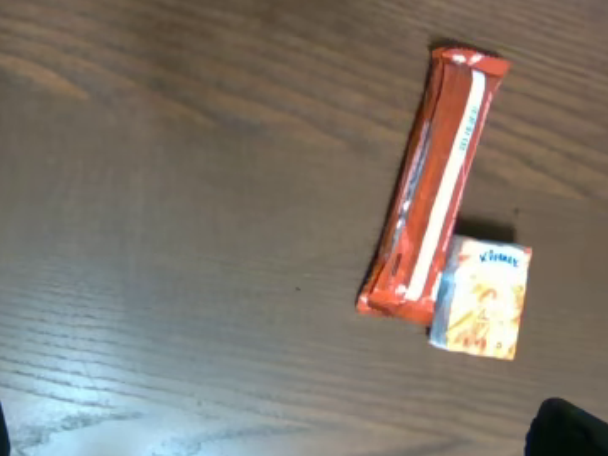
What's the sideways correction so the jaws line up with the orange-and-white packet at (468, 71), in centimeters? Answer in a sentence.
Laterally, the orange-and-white packet at (468, 71) lies away from the gripper tips by 13.0 centimeters to the right.

How far in the gripper's pointing direction does the orange-and-white packet at (468, 71) lie beyond the fingertips, in centimeters? Answer in a sentence.
In the pointing direction, the distance still to close between the jaws and the orange-and-white packet at (468, 71) is 28.4 centimeters.

